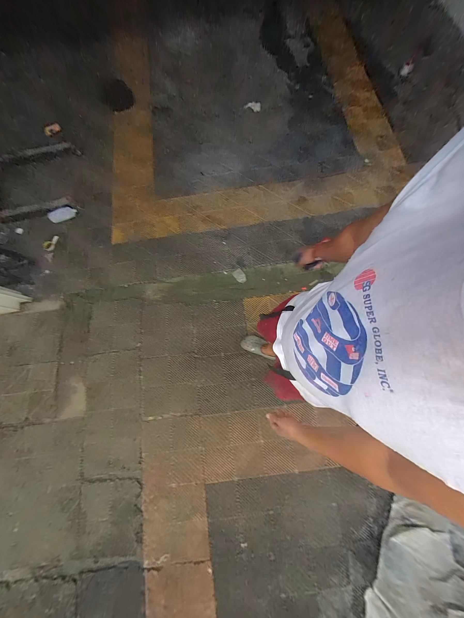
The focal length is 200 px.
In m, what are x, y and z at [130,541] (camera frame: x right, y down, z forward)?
(-0.624, 1.436, 1.209)

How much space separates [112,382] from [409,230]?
1770 mm

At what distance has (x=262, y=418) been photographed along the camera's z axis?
136.1 cm

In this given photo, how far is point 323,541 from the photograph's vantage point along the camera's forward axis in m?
1.19

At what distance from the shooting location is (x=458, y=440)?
0.561 ft

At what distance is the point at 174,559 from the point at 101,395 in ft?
3.61

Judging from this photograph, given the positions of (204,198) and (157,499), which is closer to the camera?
(157,499)

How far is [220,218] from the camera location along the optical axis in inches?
69.68

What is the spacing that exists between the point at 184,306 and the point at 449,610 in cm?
187.8

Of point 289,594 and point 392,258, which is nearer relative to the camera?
point 392,258

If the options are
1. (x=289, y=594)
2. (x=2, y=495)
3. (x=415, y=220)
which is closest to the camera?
(x=415, y=220)

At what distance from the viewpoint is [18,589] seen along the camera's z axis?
113.9 centimetres

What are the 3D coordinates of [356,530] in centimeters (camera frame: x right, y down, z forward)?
(76.3, 135.7, 119.9)

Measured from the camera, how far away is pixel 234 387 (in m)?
1.41

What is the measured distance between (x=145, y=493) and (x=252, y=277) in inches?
65.03

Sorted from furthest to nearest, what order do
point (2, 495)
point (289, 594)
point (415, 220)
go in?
point (2, 495)
point (289, 594)
point (415, 220)

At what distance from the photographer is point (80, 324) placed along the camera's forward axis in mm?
1536

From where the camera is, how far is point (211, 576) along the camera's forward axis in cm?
117.0

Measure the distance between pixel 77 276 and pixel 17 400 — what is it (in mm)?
1050

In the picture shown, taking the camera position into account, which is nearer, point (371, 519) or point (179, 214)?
point (371, 519)

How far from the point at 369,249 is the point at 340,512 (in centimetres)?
173.6

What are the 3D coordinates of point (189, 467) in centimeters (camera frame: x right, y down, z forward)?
(-28.3, 106.4, 131.1)

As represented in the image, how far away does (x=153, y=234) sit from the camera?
1865 millimetres
